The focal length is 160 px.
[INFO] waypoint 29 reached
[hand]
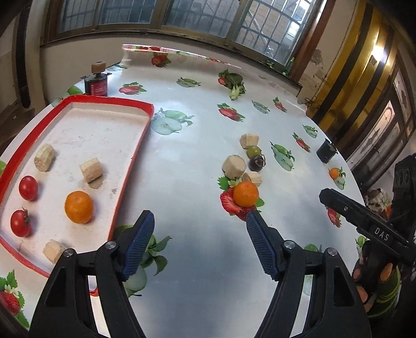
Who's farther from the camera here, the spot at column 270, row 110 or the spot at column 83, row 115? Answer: The spot at column 270, row 110
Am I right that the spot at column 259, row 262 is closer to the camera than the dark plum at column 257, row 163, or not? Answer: Yes
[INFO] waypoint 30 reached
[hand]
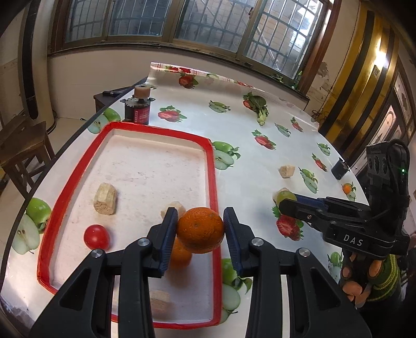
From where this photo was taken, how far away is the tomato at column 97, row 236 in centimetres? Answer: 13.5 cm
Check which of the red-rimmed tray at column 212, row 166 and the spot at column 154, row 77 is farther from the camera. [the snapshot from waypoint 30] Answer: The spot at column 154, row 77
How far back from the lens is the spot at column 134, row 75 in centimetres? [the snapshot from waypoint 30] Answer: 114.5 cm
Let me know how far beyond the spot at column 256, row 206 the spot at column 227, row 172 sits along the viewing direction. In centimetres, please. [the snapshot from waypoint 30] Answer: 4.0 cm
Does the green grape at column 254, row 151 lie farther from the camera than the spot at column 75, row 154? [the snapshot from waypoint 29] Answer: Yes
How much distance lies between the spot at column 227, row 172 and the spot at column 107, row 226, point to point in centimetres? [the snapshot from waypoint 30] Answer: 22.4 cm
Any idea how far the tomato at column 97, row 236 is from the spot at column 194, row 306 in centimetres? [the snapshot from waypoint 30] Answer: 13.3 cm
